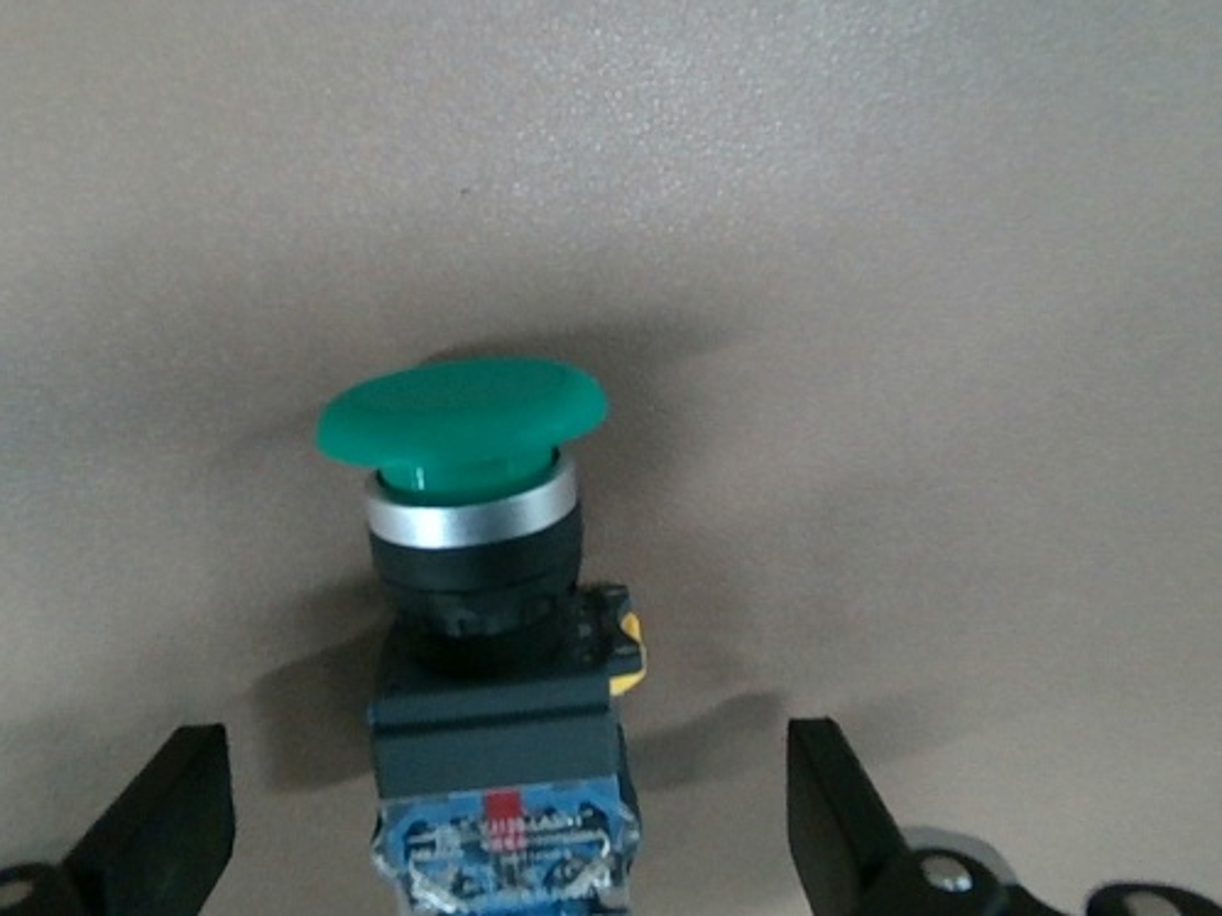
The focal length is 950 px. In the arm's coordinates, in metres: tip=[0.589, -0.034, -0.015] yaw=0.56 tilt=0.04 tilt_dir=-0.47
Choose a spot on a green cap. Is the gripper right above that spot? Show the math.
Green cap: at (454, 432)
Where the gripper would land: (509, 738)
Gap right in the picture ≈ -0.006 m
Gap up in the picture ≈ 0.058 m
Picture right, in the arm's axes = (cos(yaw), sin(yaw)) = (cos(0.56), sin(0.56)) = (0.847, 0.531)
Picture up, in the arm's axes = (-sin(yaw), cos(yaw)) = (-0.531, 0.847)
Move = gap right × picture right + gap up × picture up = -0.006 × (0.847, 0.531) + 0.058 × (-0.531, 0.847) = (-0.036, 0.046) m
Goal = tip + move = (0.589, -0.034) + (-0.036, 0.046) = (0.553, 0.012) m
Length of the move = √((-0.036)² + 0.046²) = 0.058 m
Lined up (within 0.02 m)? 0.058 ≥ 0.02, so no
